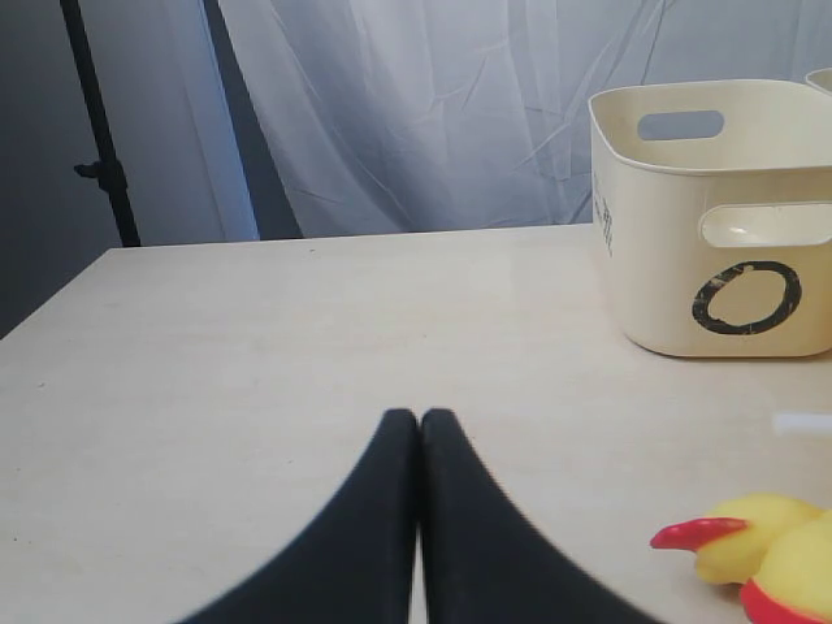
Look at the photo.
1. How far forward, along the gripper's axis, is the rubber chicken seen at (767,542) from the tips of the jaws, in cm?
10.9
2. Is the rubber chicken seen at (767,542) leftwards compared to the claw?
nope
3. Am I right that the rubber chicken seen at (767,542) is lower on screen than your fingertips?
yep
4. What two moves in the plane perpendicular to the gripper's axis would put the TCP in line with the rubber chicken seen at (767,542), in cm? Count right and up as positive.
14.2, -12.0
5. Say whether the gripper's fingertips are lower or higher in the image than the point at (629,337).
lower
